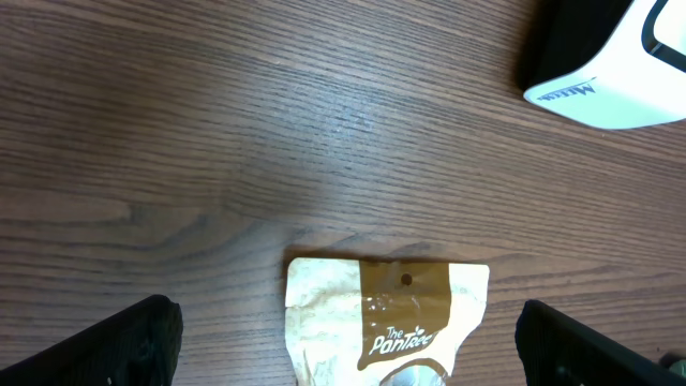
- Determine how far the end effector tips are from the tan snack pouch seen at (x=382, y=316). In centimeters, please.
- approx 11.9 centimeters
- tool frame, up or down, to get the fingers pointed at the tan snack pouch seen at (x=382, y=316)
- down
